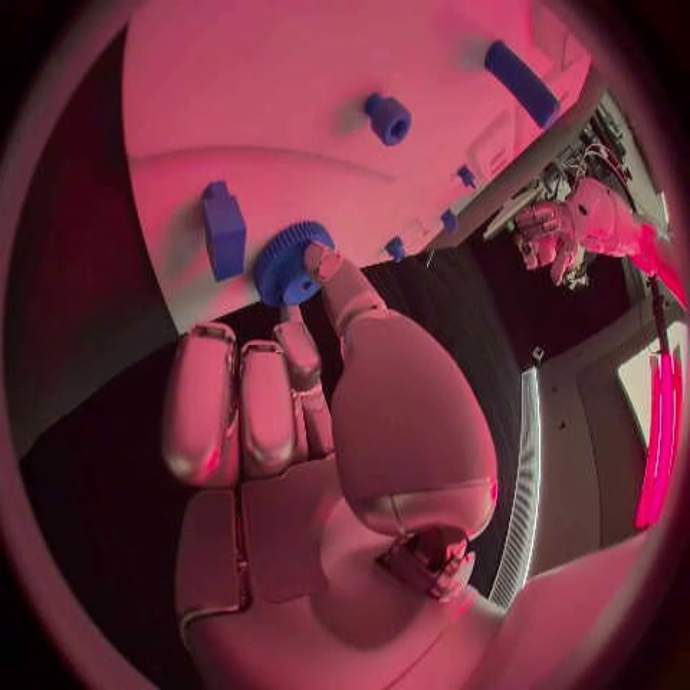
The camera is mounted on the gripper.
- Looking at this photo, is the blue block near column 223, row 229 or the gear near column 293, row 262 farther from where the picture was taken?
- The gear
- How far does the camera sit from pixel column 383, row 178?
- 0.108 meters
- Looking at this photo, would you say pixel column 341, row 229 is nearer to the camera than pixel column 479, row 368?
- Yes
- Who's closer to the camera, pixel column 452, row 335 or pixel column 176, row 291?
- Pixel column 176, row 291
